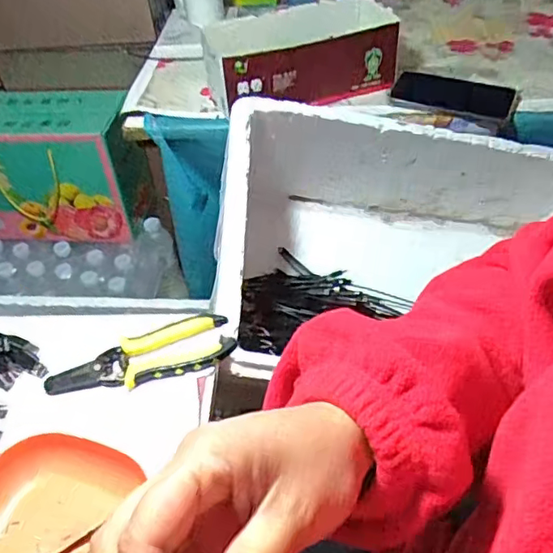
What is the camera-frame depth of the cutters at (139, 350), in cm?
51.9
